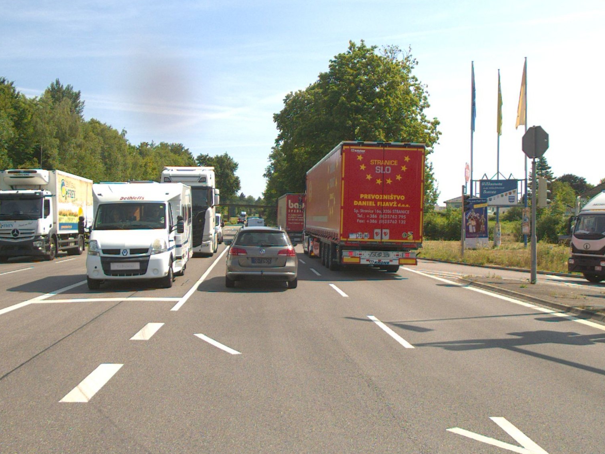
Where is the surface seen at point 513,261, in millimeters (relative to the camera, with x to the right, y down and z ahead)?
(9995, 1551, 30965)

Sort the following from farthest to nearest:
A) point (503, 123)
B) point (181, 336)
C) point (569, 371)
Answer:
1. point (503, 123)
2. point (181, 336)
3. point (569, 371)

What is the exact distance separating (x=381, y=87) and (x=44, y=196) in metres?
45.3

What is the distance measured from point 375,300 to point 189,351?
6851mm

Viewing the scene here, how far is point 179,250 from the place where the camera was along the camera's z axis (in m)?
16.9

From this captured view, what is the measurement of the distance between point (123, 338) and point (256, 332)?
6.40 feet

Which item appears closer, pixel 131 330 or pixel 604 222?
pixel 131 330

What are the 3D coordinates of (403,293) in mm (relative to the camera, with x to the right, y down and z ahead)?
(2445, 1529, 15725)

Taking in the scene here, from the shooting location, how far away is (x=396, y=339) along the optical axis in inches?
357

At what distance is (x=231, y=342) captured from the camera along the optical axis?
28.3 feet

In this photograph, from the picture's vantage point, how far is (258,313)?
1148 centimetres

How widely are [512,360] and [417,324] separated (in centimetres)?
288

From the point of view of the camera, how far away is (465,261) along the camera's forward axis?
31.9m

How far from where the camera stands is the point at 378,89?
59801 millimetres

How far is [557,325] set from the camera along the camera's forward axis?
10.9 m

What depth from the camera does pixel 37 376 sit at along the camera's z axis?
6.54 m

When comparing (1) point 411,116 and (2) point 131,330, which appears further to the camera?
(1) point 411,116

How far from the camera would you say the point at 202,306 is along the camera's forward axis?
1235 cm

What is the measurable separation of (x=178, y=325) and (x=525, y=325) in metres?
5.81

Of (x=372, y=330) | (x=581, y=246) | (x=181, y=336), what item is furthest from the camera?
(x=581, y=246)

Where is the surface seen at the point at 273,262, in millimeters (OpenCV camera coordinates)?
(-652, 769, 14676)

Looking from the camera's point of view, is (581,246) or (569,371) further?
(581,246)

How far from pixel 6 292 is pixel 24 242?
13040 millimetres
